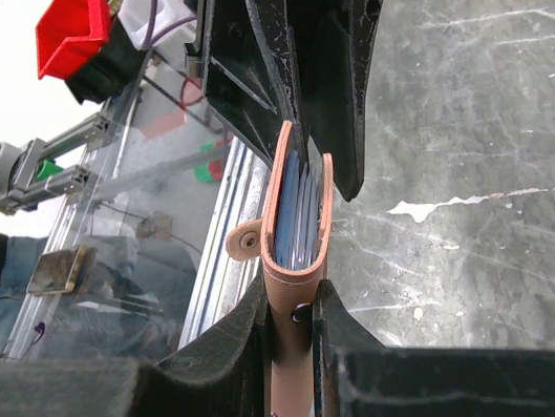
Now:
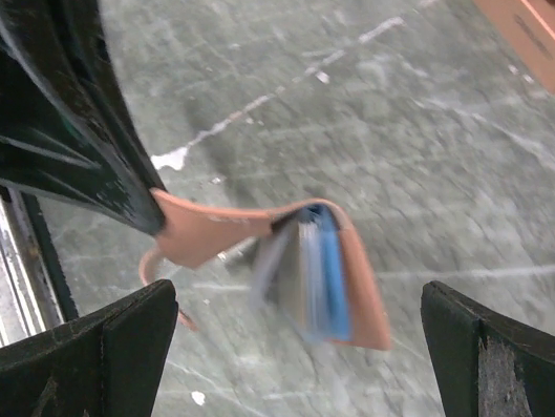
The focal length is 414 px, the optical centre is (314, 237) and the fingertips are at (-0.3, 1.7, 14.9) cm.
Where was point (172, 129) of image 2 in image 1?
[430, 185]
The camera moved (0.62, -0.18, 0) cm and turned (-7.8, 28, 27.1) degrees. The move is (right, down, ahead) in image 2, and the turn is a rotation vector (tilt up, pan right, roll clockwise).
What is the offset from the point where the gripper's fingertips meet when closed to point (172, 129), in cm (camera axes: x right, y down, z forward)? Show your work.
Match in image 1: (430, 185)
Lens distortion: small
Without the rotation = (430, 185) rotated by (7.8, -28, -27.1) degrees = (179, 127)
Disparity in x = 179 - 172 = 7 px, too small to triangulate
Depth by eye ≈ 31.3 cm
Right of the camera = (x - centre x) × depth / focal length = (172 - 314) × 31.3 / 414 = -10.7 cm
Down from the camera = (y - centre y) × depth / focal length = (129 - 237) × 31.3 / 414 = -8.2 cm
Offset = (right, down, depth) - fingertips = (-10.7, -8.2, 31.3) - (-0.3, 1.7, 14.9) = (-10.4, -9.9, 16.4) cm
Is that point where the fingertips would close? no
